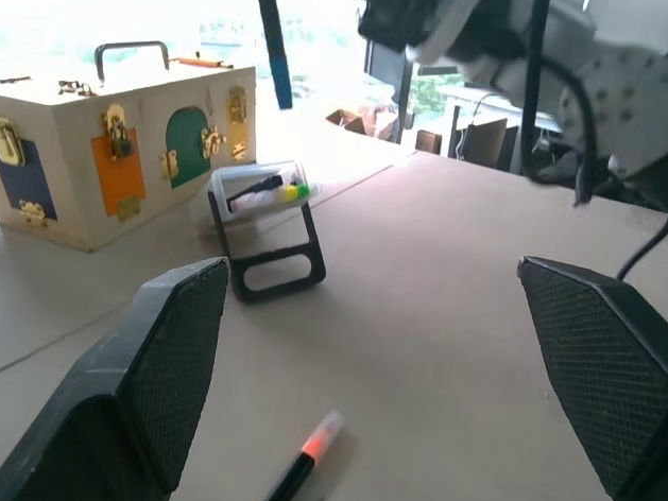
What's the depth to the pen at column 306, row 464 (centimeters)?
About 20.7 cm.
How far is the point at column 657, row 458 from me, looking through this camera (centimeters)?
About 6.0 cm.
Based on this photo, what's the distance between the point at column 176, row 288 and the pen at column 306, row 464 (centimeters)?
About 16.8 cm.
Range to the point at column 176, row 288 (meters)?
About 0.074 m.
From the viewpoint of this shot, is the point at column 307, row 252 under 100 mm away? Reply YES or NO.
NO.
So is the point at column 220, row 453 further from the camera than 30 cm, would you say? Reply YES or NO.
NO.
